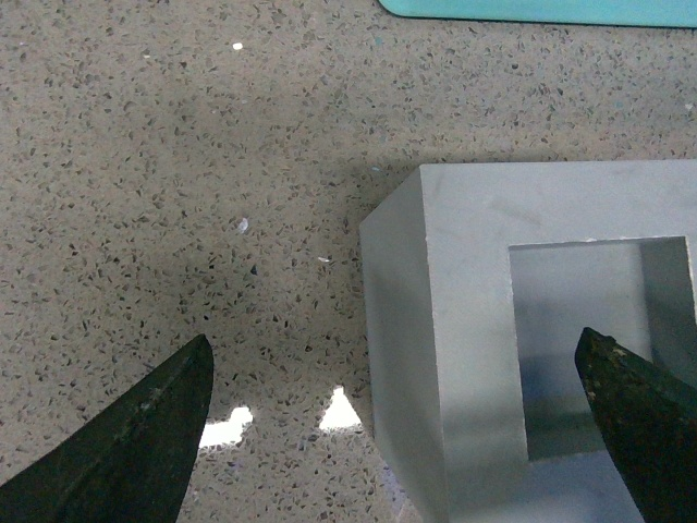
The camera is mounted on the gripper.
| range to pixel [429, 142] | 7.3in |
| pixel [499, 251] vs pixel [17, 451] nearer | pixel [499, 251] |
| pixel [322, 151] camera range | 7.0in |
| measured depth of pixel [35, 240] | 6.2in |
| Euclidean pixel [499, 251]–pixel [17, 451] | 6.8in |
